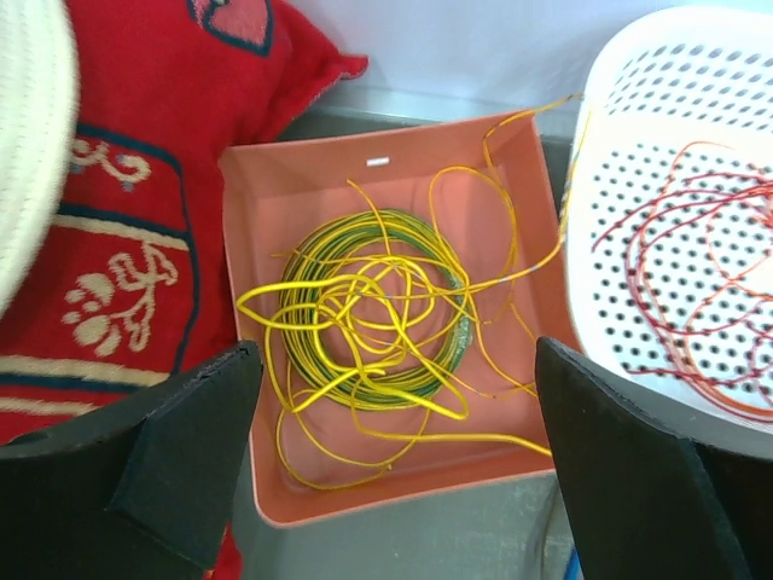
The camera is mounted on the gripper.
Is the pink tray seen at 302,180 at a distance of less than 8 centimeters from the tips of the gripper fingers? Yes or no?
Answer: No.
